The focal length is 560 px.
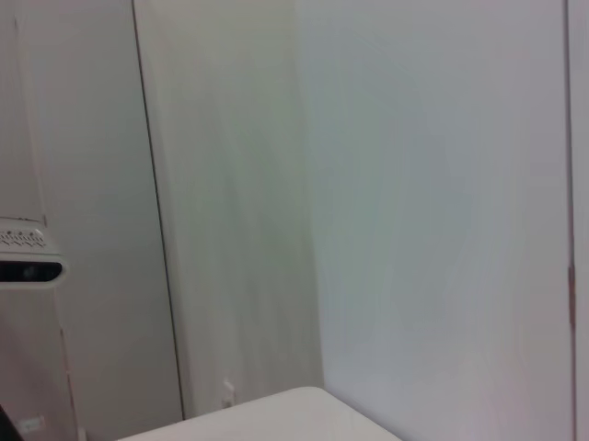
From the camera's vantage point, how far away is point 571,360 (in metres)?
0.445

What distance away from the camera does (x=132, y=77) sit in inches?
72.80

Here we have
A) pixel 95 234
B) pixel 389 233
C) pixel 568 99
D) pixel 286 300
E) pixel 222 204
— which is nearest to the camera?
pixel 568 99

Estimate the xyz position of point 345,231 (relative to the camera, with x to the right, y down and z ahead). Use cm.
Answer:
(5.9, 1.2, 73.0)

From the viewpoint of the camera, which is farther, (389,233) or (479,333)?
(389,233)

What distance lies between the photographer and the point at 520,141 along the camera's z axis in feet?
1.491

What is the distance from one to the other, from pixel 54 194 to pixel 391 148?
152.0 cm

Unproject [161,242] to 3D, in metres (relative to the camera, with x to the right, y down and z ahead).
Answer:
(-0.490, 0.071, 1.966)

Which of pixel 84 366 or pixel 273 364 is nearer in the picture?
pixel 273 364

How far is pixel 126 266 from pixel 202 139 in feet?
2.389

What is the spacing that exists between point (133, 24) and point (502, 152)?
5.426 ft

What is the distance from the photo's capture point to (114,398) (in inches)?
78.85

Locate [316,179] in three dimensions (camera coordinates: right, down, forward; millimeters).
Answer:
(22, -60, 781)

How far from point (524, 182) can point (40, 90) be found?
169.3 cm

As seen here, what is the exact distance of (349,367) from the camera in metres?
0.778

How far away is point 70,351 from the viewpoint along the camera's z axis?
1.930 meters

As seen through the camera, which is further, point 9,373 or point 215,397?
point 9,373

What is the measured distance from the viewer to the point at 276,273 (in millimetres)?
1112

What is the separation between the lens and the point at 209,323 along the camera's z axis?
1583mm

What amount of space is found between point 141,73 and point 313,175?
128.3cm

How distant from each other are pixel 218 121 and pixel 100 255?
33.70 inches

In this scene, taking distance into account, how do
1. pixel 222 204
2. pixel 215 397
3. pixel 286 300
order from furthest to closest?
pixel 215 397
pixel 222 204
pixel 286 300

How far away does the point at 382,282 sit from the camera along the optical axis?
0.672 meters
